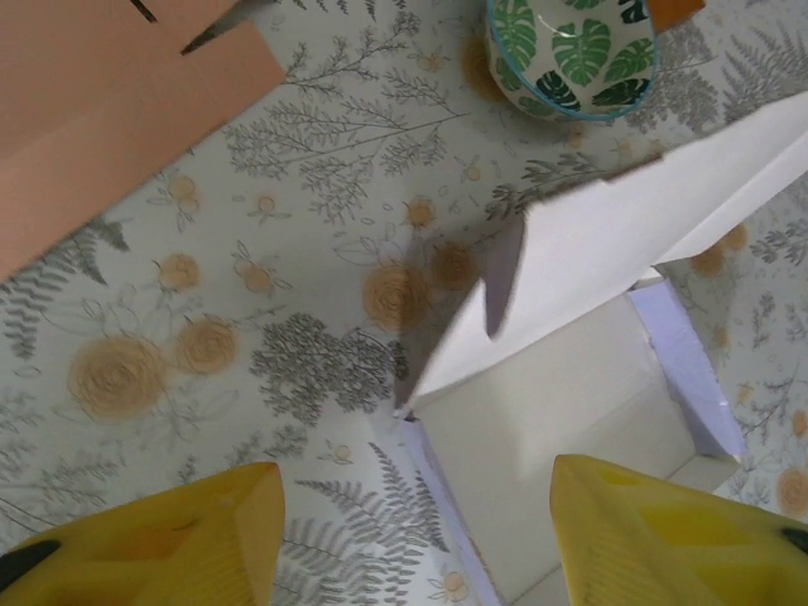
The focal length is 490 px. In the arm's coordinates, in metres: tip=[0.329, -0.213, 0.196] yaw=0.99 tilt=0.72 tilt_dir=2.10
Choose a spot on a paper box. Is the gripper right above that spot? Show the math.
Paper box: at (619, 388)
Spot straight below the gripper: (291, 429)
Error right in the picture ≈ 0.221 m
Error up in the picture ≈ 0.019 m
Picture right, in the arm's axes = (cos(yaw), sin(yaw)) = (cos(0.99), sin(0.99)) = (0.549, 0.836)
Picture up, in the arm's axes = (-sin(yaw), cos(yaw)) = (-0.836, 0.549)
Move = error right * picture right + error up * picture up = 0.221 * (0.549, 0.836) + 0.019 * (-0.836, 0.549) = (0.105, 0.195) m
New position = tip + move = (0.329, -0.213) + (0.105, 0.195) = (0.434, -0.018) m
Distance to move = sqrt(0.105^2 + 0.195^2) = 0.221 m
Lined up (within 0.02 m)? 0.221 >= 0.02, so no
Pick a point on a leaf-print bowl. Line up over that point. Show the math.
Leaf-print bowl: at (564, 57)
Spot straight below the gripper: (291, 429)
Error right in the picture ≈ 0.177 m
Error up in the picture ≈ 0.248 m
Picture right, in the arm's axes = (cos(yaw), sin(yaw)) = (cos(0.99), sin(0.99)) = (0.549, 0.836)
Picture up, in the arm's axes = (-sin(yaw), cos(yaw)) = (-0.836, 0.549)
Move = error right * picture right + error up * picture up = 0.177 * (0.549, 0.836) + 0.248 * (-0.836, 0.549) = (-0.110, 0.284) m
New position = tip + move = (0.329, -0.213) + (-0.110, 0.284) = (0.219, 0.071) m
Distance to move = sqrt((-0.110)^2 + 0.284^2) = 0.305 m
Already lined up (within 0.02 m)? 0.305 >= 0.02, so no
